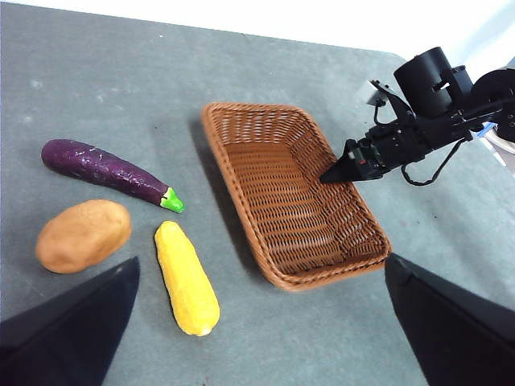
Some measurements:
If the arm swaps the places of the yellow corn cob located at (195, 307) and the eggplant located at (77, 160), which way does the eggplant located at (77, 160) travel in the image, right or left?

right

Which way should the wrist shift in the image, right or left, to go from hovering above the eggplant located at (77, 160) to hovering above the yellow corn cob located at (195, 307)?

right

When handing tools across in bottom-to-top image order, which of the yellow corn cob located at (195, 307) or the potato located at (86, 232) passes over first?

the yellow corn cob

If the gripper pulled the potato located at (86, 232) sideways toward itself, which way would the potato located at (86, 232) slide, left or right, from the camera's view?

right

